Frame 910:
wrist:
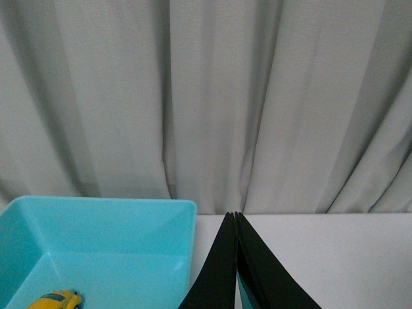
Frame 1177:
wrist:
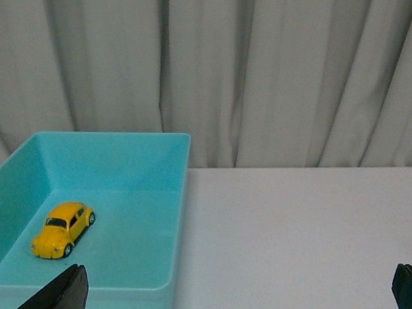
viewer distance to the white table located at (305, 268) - 18 inches
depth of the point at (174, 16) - 21 inches
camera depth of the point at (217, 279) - 17 inches
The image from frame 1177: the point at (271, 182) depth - 26 inches
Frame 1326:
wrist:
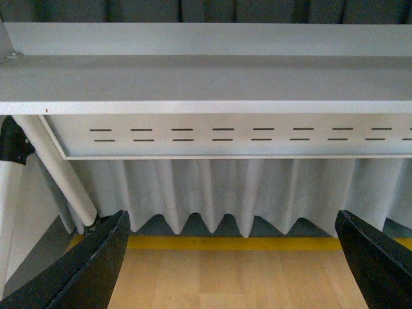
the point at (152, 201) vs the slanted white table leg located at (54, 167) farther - The point at (152, 201)
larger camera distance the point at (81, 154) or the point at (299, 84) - The point at (81, 154)
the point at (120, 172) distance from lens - 27 inches
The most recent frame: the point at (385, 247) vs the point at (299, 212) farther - The point at (299, 212)
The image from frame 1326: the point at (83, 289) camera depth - 3 inches
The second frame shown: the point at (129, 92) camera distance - 23 inches
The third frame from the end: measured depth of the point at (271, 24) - 12 inches
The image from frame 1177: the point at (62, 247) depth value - 18 inches
